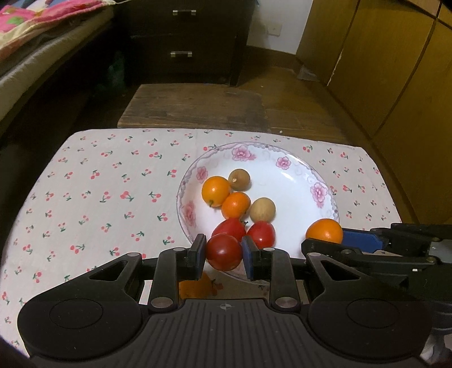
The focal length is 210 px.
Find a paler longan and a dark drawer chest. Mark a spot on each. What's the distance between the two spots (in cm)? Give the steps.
Paler longan: at (262, 209), depth ≈ 22.5 cm
Dark drawer chest: at (184, 37), depth ≈ 69.2 cm
Gap across the image ≈ 69.0 cm
Depth gap = 69.2 − 22.5 = 46.7 cm
Straight-line distance = √(gap across the image² + depth gap²) = √(69.0² + 46.7²) = 83.3 cm
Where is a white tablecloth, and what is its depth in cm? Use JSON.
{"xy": [93, 184], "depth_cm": 24.6}
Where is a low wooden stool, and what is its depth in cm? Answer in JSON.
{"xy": [195, 104], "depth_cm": 38.0}
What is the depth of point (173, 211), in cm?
24.2
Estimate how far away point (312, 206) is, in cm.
25.2
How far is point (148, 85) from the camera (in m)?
0.409
